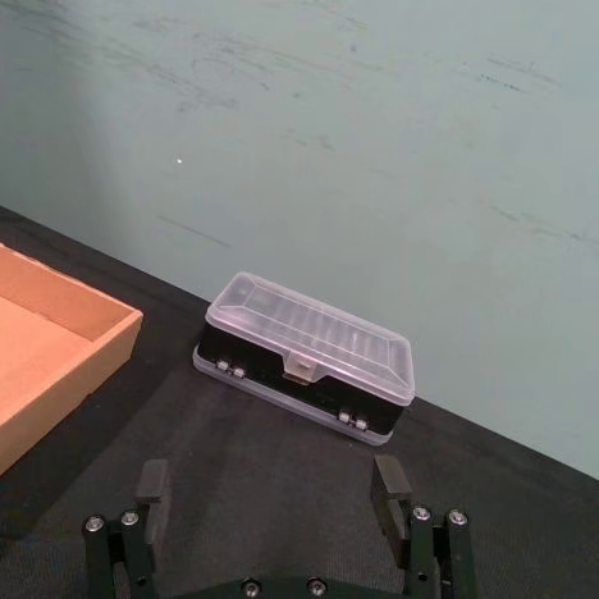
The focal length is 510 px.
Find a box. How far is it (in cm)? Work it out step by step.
Position in the image: (303, 355)
Endpoints: (207, 314), (411, 401)
Size in the image = √((411 − 207)² + (401 − 314)²) = 222 px
Real size ≈ 15.0 cm
Depth = focal length × real size / size in the image = 510 × 15.0 / 222 = 34.5 cm
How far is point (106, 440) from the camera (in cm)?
28.5
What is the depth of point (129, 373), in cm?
34.3
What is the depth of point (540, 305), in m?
0.613
